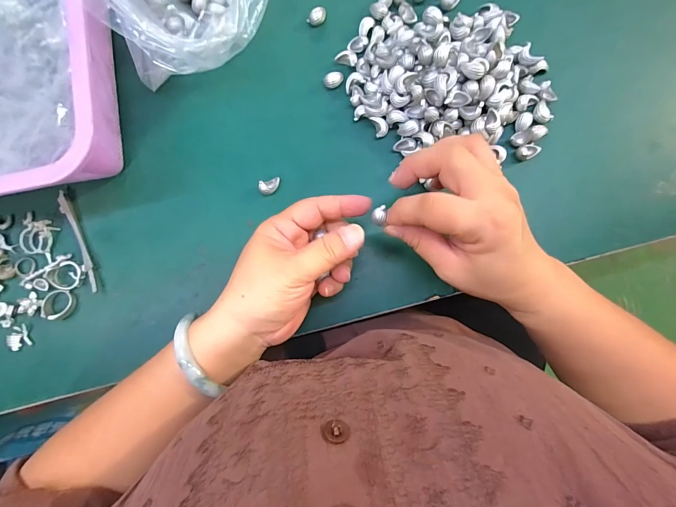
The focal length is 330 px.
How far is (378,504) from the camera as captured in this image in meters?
0.143

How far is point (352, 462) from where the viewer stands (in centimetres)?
15.5

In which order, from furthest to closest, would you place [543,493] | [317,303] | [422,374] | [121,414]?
[317,303], [121,414], [422,374], [543,493]

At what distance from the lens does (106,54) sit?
12.02 inches

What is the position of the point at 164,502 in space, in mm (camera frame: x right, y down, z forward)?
(-80, 115, 151)

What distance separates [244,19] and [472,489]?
338 millimetres

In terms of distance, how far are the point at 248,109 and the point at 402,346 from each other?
25.8 centimetres

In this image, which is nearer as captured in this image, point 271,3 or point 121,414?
point 121,414

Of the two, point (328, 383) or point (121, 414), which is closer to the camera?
point (328, 383)

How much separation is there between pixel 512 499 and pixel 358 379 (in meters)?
0.085

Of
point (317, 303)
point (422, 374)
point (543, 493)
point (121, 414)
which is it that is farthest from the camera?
point (317, 303)

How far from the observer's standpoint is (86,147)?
23.3 cm

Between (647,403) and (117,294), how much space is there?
422mm

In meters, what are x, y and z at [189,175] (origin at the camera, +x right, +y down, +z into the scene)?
(-0.141, -0.074, 0.312)

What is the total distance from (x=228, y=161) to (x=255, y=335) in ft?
0.582

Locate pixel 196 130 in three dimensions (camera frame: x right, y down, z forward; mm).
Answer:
(-137, -118, 317)

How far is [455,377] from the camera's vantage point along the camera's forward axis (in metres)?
0.183

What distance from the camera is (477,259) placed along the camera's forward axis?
7.95 inches

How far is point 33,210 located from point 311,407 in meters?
0.331

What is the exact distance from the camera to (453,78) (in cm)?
26.9

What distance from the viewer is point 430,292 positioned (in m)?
0.288

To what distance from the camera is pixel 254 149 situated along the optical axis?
1.028 feet

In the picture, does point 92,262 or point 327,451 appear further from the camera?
point 92,262
